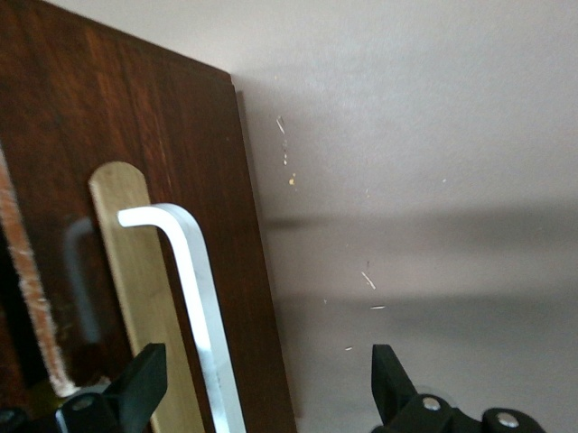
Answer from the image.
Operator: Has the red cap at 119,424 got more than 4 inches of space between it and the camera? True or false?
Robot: no red cap in this image
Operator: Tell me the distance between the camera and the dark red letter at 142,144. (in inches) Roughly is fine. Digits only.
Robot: not visible
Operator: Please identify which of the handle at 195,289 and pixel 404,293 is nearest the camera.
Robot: handle at 195,289
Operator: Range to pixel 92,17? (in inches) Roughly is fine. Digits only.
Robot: 13
